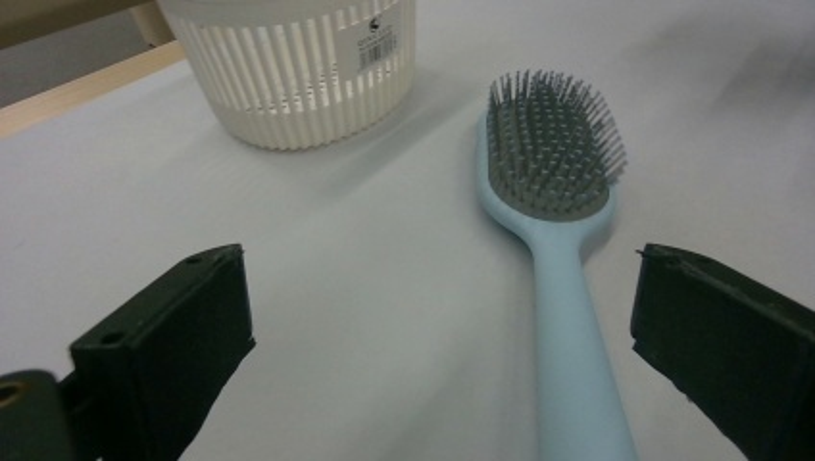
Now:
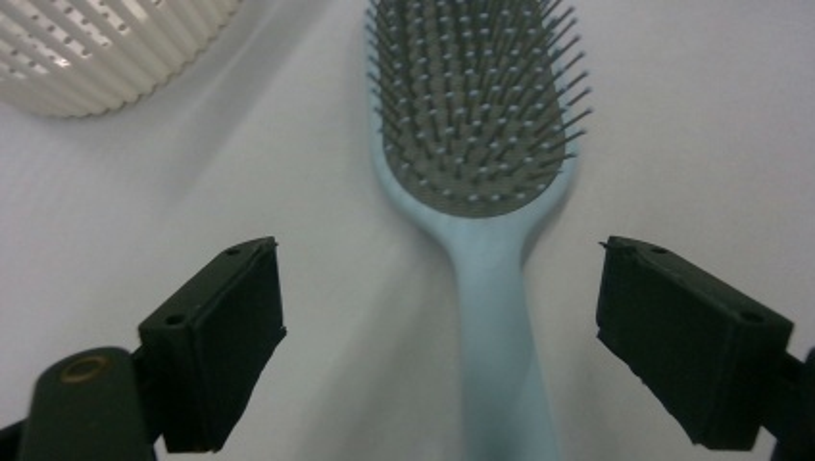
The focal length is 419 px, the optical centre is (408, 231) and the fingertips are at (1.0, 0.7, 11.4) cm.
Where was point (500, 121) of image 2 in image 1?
[568, 168]
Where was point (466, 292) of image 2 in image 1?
[541, 273]
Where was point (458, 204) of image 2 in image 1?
[537, 211]
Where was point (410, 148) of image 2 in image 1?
[509, 175]
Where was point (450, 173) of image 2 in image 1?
[533, 193]
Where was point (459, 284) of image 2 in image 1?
[536, 267]
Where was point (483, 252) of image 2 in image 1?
[554, 244]
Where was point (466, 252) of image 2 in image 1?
[541, 242]
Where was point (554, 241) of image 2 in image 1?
[602, 258]
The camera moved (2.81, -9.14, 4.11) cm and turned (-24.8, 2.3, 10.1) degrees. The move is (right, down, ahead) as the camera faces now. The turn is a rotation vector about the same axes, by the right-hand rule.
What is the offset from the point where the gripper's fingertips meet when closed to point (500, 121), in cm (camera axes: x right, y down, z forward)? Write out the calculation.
Same point in image 1: (568, 168)
Lens distortion: small
With the camera's turn undone = (568, 168) rotated by (24.8, -2.3, -10.1) degrees = (545, -75)
Parallax in y = -75 − 121 = -196 px
Pixels from centre = -75 − 231 = -306 px
Depth = (focal length × move down − pixels from centre × move ahead) ÷ parallax = (419 × (-9.14) − (-306) × 4.11) ÷ (-196) = (-3829.66 − (-1257.66)) ÷ (-196) = -2572 ÷ (-196) = 13.1 cm
Right of the camera = (x − centre x) × depth ÷ focal length = (500 − 408) × 13.1 ÷ 419 = 2.9 cm
Down from the camera = (y − centre y) × depth ÷ focal length = (121 − 231) × 13.1 ÷ 419 = -3.4 cm
From the fingertips = (right, down, depth) − fingertips = (2.9, -3.4, 13.1) − (1.0, 0.7, 11.4) = (1.9, -4.1, 1.7) cm
Would closing now pinch that exact spot? no
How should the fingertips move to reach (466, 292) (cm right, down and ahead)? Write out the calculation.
Same point in image 1: (541, 273)
Lens distortion: small
With the camera's turn undone = (541, 273) rotated by (24.8, -2.3, -10.1) degrees = (519, 63)
Parallax in y = 63 − 292 = -229 px
Pixels from centre = 63 − 231 = -168 px
Depth = (focal length × move down − pixels from centre × move ahead) ÷ parallax = (419 × (-9.14) − (-168) × 4.11) ÷ (-229) = (-3829.66 − (-690.48)) ÷ (-229) = -3139.18 ÷ (-229) = 13.7 cm
Right of the camera = (x − centre x) × depth ÷ focal length = (466 − 408) × 13.7 ÷ 419 = 1.9 cm
Down from the camera = (y − centre y) × depth ÷ focal length = (292 − 231) × 13.7 ÷ 419 = 2.0 cm
From the fingertips = (right, down, depth) − fingertips = (1.9, 2.0, 13.7) − (1.0, 0.7, 11.4) = (0.9, 1.3, 2.3) cm
Would closing now pinch that exact spot? no
